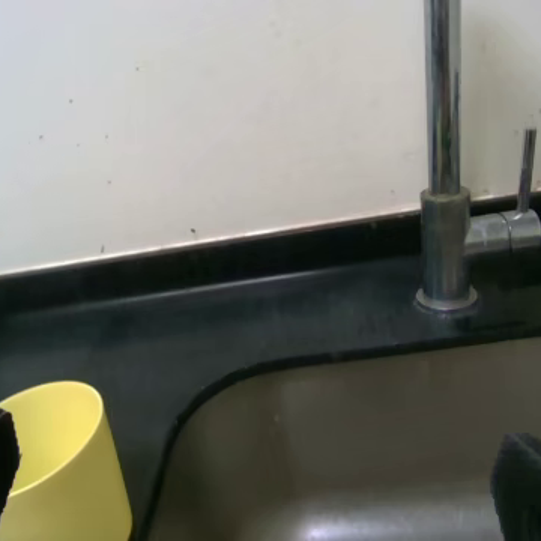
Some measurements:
If the thin upright lever near x=526, y=158 and the chrome faucet near x=442, y=179 were packed in a box in reverse order from how the photo shows them, which side would the chrome faucet near x=442, y=179 be on, right or left?
Options: left | right
Answer: right
If a robot correctly reported which side of the thin upright lever near x=526, y=158 the chrome faucet near x=442, y=179 is on, what did it report, left or right?
Options: right | left
Answer: left
